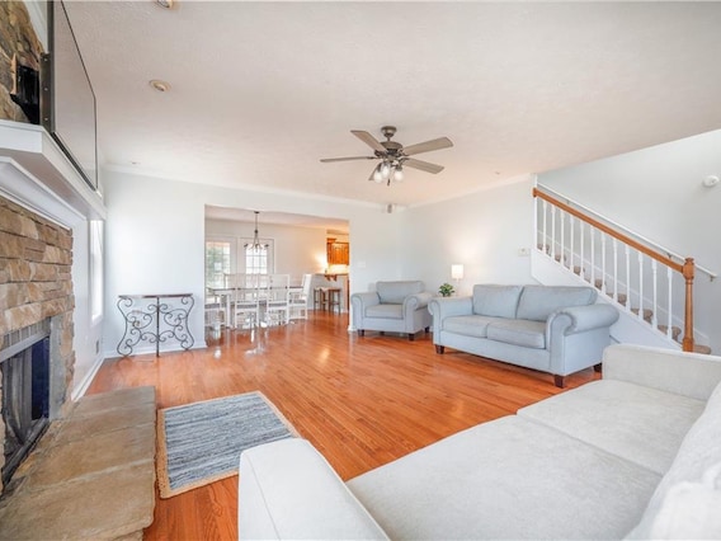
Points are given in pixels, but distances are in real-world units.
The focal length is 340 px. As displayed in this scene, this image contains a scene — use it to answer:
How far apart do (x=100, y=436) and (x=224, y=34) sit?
2402 mm

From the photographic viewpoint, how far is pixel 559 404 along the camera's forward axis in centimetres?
142

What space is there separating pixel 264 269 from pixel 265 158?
5075 mm

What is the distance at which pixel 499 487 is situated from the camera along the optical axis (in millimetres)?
895

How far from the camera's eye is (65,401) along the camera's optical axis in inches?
95.0

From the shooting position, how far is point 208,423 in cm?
240

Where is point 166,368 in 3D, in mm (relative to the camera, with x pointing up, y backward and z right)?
(-1066, -3776, -2084)

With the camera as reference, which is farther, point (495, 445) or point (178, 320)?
point (178, 320)

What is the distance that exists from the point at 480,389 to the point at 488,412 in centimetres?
49

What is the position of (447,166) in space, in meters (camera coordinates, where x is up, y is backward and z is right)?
(1.30, -4.21, 1.10)

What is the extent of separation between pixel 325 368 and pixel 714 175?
4.97 meters

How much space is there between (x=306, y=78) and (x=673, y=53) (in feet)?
7.52

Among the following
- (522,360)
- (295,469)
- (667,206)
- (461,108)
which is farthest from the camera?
(667,206)

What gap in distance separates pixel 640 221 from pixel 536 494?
16.4 ft

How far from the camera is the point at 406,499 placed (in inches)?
34.3

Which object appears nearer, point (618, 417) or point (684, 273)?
point (618, 417)

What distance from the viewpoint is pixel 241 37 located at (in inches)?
77.1

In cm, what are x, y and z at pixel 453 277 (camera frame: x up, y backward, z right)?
(-12, -546, 153)

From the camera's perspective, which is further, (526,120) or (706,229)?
(706,229)

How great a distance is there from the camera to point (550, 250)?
457cm

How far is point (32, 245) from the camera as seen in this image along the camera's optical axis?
1863mm

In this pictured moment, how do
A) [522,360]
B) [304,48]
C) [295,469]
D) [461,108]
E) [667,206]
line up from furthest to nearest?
[667,206], [522,360], [461,108], [304,48], [295,469]

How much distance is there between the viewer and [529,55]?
6.68ft
